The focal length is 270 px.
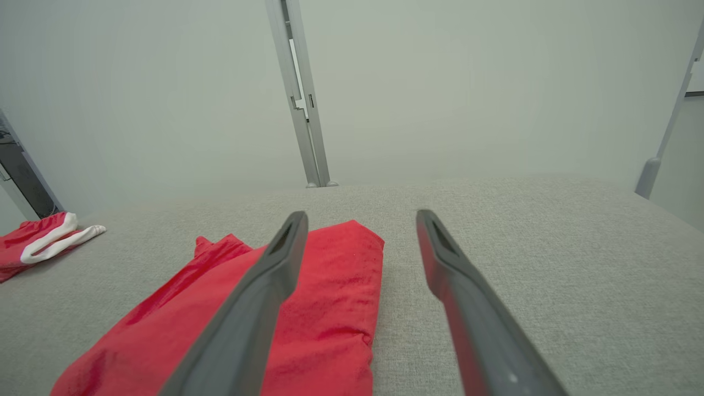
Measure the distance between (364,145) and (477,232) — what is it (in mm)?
516

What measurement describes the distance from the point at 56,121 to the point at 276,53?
775mm

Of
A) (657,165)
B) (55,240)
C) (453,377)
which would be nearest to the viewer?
(453,377)

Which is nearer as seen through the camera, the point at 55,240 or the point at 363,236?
the point at 363,236

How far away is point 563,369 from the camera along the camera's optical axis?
18.5 cm

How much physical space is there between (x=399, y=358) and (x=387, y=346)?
1.3 cm

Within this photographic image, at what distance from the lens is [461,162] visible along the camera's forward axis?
784 millimetres

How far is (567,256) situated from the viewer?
0.897 ft

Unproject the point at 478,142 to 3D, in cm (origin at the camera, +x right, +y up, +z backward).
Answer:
(35.4, 15.2, -75.4)

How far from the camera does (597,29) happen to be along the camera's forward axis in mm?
607

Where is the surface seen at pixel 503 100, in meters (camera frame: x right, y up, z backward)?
(0.394, 0.252, -0.698)

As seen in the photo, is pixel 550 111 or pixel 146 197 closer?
pixel 550 111

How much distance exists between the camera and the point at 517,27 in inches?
24.45

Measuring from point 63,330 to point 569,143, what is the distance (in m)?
1.057

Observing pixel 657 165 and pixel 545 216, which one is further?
pixel 657 165

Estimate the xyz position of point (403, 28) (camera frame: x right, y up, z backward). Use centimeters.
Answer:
(12.4, 40.4, -64.4)

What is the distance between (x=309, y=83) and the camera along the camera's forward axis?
2.375ft

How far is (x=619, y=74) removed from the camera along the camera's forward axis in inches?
25.36

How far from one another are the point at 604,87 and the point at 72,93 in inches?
58.54

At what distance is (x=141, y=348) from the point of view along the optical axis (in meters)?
0.174

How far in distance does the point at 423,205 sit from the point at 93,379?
1.213 feet

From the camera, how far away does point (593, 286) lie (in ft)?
0.780

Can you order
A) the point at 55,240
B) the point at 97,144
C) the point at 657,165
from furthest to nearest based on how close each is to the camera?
1. the point at 97,144
2. the point at 657,165
3. the point at 55,240
